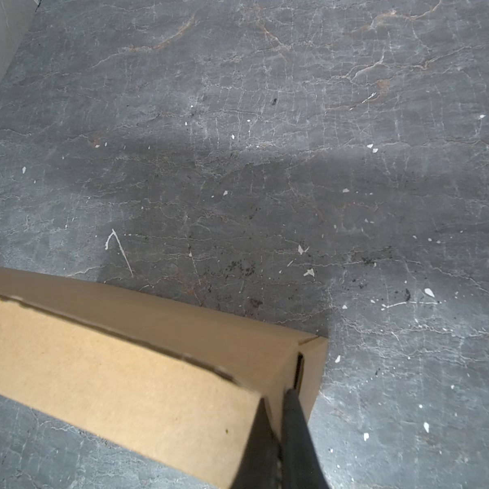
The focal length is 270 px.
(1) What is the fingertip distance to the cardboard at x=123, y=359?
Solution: 5.6 centimetres.
